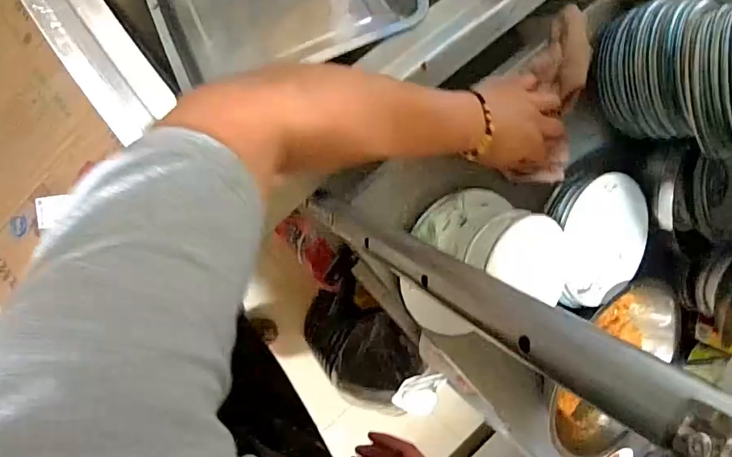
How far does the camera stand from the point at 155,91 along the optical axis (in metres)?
0.43

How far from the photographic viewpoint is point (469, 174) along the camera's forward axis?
0.54m

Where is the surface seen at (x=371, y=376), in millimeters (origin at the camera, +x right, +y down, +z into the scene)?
(7, 333, 1077)

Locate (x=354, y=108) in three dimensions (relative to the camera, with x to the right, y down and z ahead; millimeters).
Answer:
(-8, -75, 302)

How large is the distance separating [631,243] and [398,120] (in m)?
0.38

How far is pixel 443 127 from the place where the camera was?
1.228 ft

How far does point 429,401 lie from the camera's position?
1.02 metres

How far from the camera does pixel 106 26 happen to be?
0.40 m

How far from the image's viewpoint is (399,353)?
1.06 meters

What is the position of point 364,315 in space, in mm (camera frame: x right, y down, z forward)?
(-5, 199, 1121)

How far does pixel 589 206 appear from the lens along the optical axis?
0.52 m

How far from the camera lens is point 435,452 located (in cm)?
176.6

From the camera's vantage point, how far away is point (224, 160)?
0.750ft
